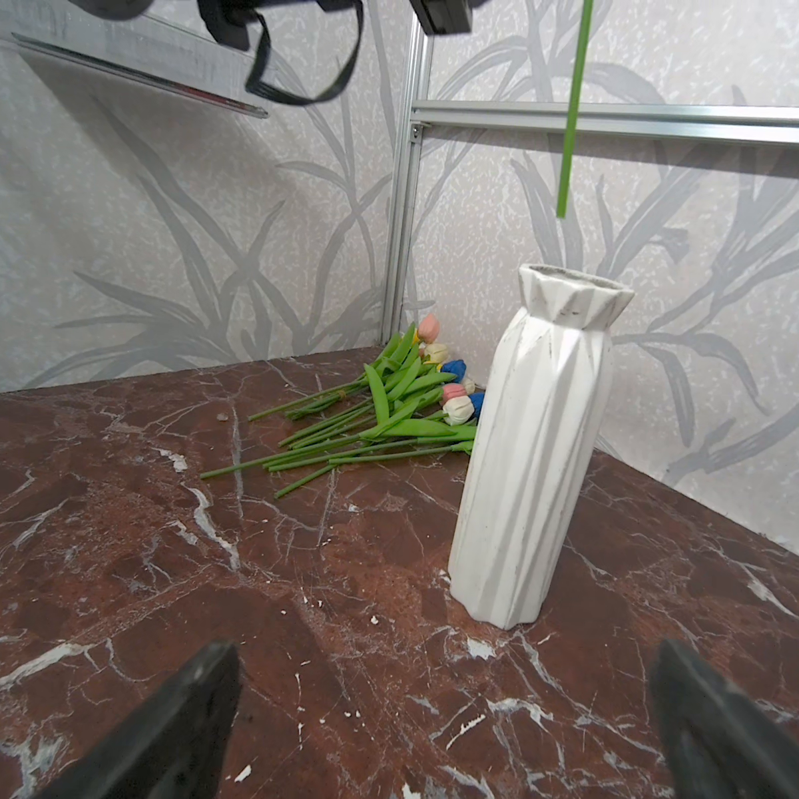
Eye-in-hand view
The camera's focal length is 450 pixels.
Query: How big is the sideways gap from the hand to the white faceted vase at (551,378), and which way?
Result: right 2.8in
